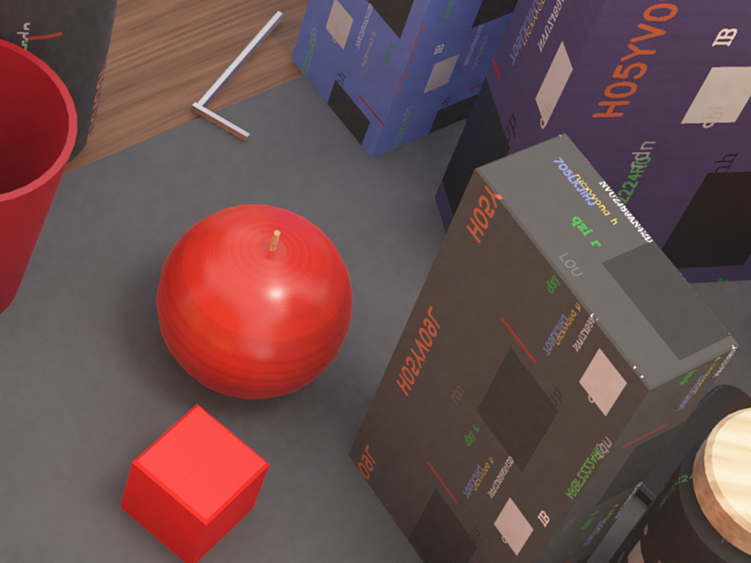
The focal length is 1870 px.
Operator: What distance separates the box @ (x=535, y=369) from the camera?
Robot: 62.5 centimeters
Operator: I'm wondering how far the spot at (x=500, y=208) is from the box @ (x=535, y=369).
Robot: 5.7 centimeters
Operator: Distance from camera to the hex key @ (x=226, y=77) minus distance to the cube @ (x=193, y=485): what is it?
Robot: 16.6 centimeters
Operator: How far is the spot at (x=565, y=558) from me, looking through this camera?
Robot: 69.0 centimeters
